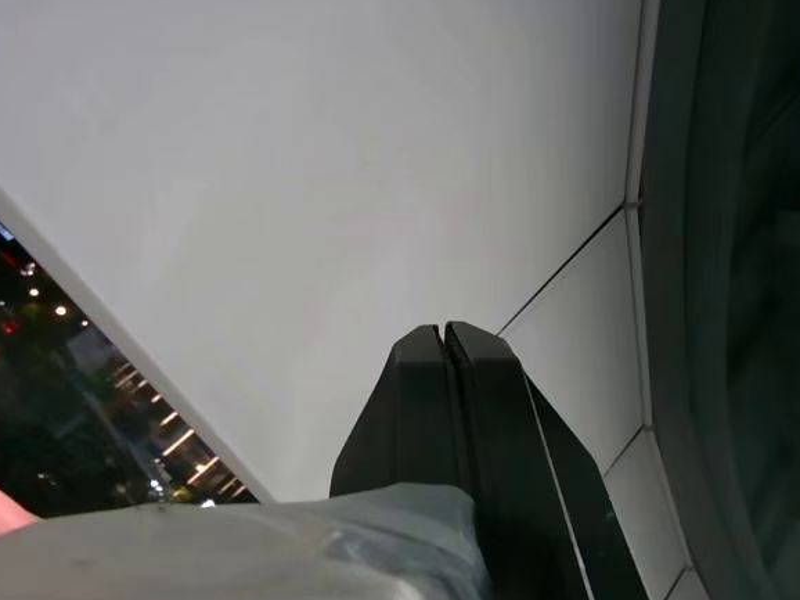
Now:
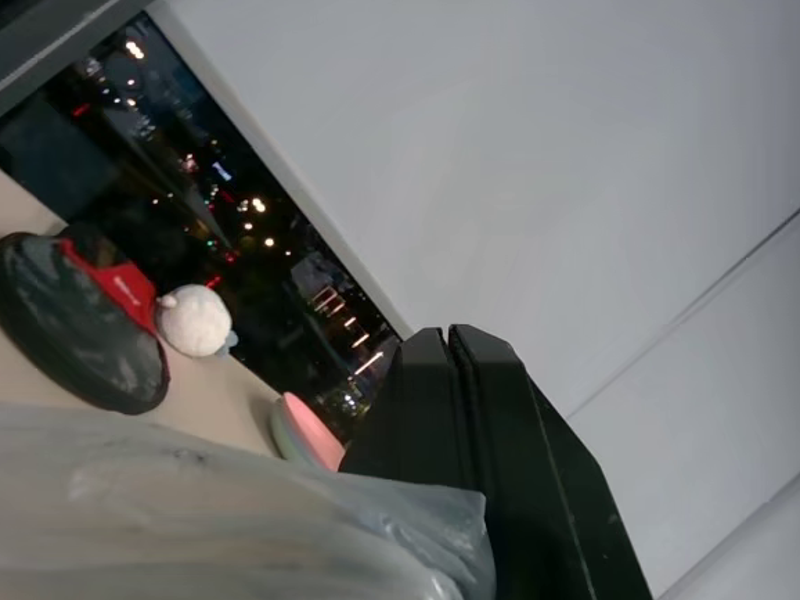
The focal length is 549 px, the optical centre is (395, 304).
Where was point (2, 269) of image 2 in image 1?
out of view
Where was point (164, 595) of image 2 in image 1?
on the gripper
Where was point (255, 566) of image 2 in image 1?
on the gripper
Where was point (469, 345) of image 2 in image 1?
on the gripper
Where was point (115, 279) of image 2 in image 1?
out of view
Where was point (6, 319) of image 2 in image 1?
out of view
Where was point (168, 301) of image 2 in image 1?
out of view
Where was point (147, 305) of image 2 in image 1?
out of view
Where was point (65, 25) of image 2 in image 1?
out of view
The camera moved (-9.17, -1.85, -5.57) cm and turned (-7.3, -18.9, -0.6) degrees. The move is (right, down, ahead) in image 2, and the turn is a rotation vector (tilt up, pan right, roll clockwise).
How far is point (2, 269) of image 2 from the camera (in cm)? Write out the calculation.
Match in image 1: out of view, so can't triangulate
Depth ≈ 37.8 cm
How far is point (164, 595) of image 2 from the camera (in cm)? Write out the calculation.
Match in image 1: it moves with the camera, so can't triangulate
Depth ≈ 6.2 cm
